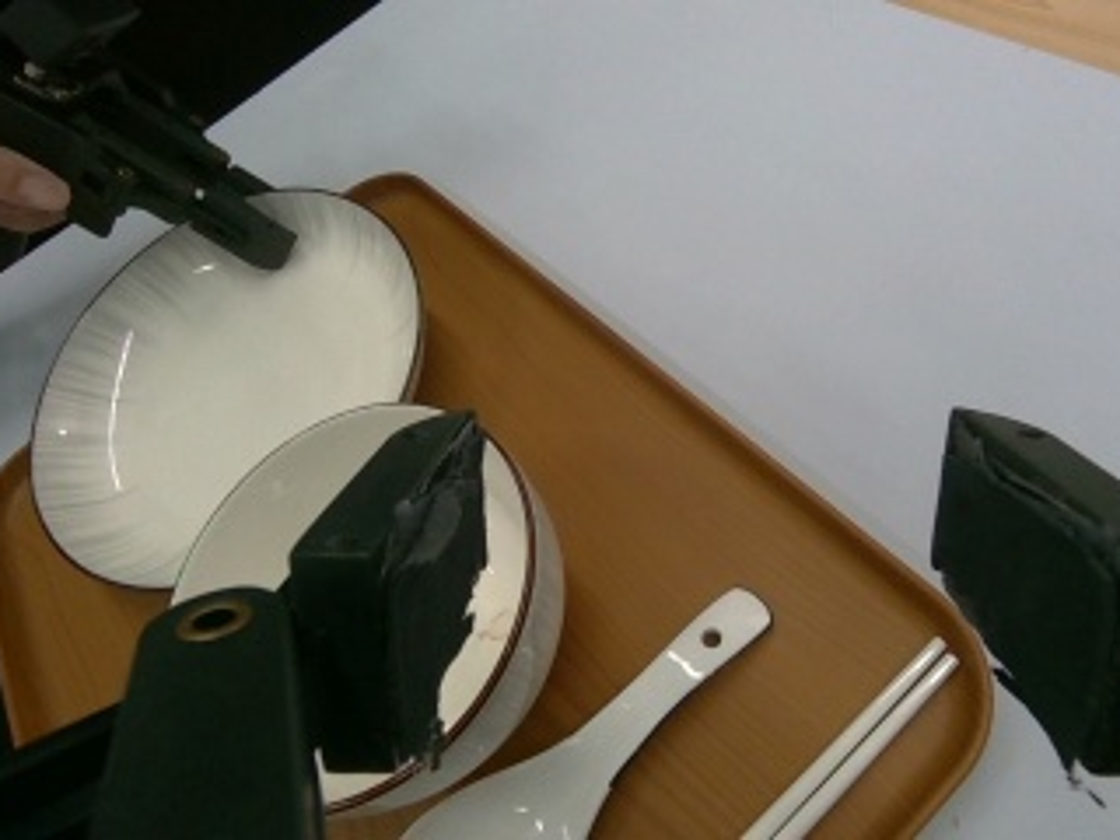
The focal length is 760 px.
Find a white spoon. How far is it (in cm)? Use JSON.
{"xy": [537, 799], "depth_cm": 21.3}
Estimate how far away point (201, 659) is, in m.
0.06
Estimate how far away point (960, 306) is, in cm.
27.7
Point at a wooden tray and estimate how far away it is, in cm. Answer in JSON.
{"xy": [687, 519], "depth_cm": 25.9}
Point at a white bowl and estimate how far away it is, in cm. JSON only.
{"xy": [222, 351], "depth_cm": 35.5}
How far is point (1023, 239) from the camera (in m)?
0.28
